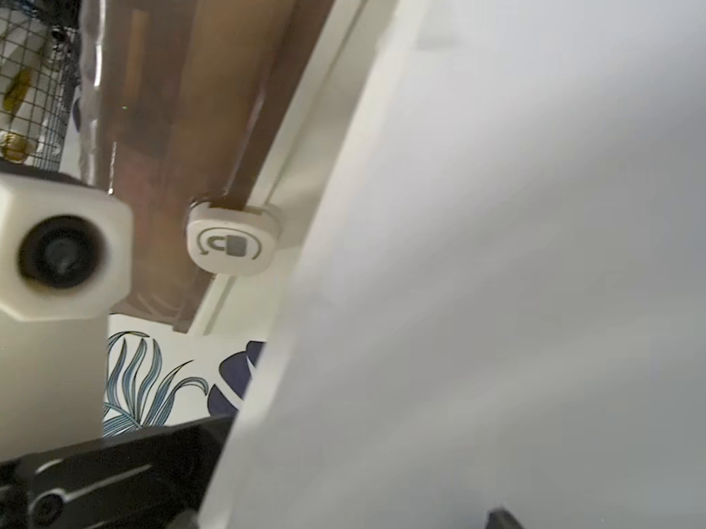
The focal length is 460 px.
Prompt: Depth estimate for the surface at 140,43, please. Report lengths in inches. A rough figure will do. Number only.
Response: 7

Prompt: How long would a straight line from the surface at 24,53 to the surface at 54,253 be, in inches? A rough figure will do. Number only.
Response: 15

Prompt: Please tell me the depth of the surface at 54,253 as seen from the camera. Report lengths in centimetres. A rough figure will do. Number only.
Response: 12

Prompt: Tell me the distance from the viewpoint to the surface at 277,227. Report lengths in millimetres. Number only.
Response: 262

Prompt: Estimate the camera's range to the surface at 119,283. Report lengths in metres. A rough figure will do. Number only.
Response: 0.13

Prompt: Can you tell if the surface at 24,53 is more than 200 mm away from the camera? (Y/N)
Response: Y.

